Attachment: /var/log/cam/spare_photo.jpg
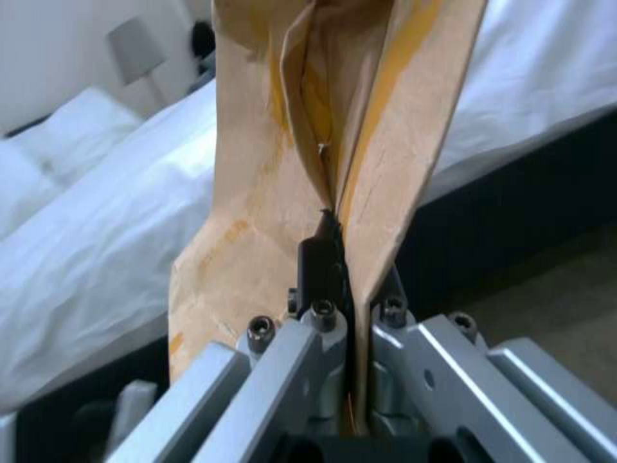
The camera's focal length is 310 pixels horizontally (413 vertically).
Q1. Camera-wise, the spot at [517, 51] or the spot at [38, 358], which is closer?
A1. the spot at [517, 51]

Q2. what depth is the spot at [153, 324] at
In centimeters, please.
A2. about 55.4 centimetres

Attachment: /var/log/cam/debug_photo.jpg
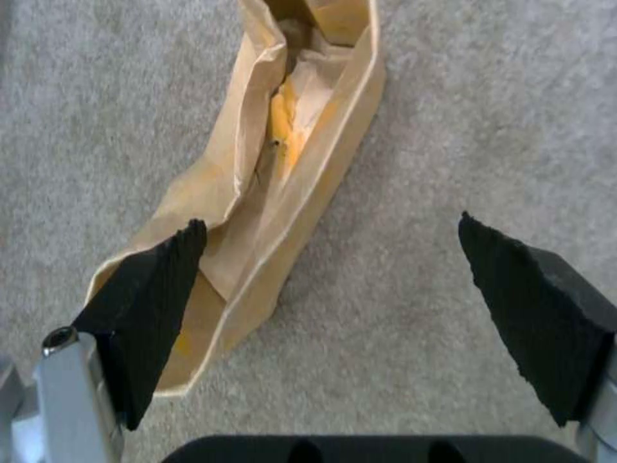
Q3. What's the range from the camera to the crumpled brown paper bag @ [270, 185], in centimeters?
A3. about 18.1 centimetres

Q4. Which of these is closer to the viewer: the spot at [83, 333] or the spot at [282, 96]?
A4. the spot at [83, 333]

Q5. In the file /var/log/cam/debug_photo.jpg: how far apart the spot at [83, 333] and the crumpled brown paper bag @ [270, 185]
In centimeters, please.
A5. about 11.9 centimetres

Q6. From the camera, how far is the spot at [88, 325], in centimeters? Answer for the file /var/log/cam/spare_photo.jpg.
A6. about 52.7 centimetres

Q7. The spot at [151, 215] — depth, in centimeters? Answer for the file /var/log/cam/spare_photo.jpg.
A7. about 49.9 centimetres

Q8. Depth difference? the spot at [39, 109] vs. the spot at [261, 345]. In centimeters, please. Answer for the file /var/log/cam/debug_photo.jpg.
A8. about 10.9 centimetres

